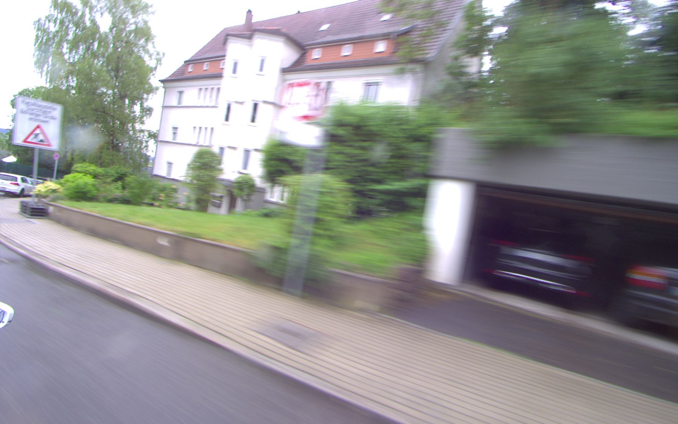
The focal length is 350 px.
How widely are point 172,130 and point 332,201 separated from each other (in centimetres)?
2876

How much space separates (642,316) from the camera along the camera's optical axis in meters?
6.00

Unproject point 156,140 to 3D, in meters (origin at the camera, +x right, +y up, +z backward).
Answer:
(-17.28, 7.31, -32.76)

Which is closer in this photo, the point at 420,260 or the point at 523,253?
the point at 420,260

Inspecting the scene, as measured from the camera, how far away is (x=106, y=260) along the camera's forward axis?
6.79 metres

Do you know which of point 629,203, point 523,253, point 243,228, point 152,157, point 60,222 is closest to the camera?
point 629,203

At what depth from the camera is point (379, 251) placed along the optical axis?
5841 millimetres

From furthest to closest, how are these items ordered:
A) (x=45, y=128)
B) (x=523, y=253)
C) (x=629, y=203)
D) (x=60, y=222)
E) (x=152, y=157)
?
1. (x=152, y=157)
2. (x=45, y=128)
3. (x=60, y=222)
4. (x=523, y=253)
5. (x=629, y=203)

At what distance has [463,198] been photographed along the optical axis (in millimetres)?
6359

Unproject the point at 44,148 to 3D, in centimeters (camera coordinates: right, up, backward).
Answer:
(-1024, 241, -1205)

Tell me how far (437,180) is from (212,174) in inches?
328

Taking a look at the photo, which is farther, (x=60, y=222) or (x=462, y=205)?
(x=60, y=222)

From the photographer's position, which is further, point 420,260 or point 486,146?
point 420,260

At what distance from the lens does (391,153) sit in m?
8.56

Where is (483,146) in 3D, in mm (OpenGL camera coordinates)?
(2254, 1142, -5485)

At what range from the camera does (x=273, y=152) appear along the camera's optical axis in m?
11.5

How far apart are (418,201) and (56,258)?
716cm

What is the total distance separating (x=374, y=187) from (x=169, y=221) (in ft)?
16.8

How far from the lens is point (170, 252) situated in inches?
288

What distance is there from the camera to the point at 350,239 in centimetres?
670

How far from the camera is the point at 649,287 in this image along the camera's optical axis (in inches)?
218

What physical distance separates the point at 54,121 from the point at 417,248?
1395 cm

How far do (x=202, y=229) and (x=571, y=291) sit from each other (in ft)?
24.6
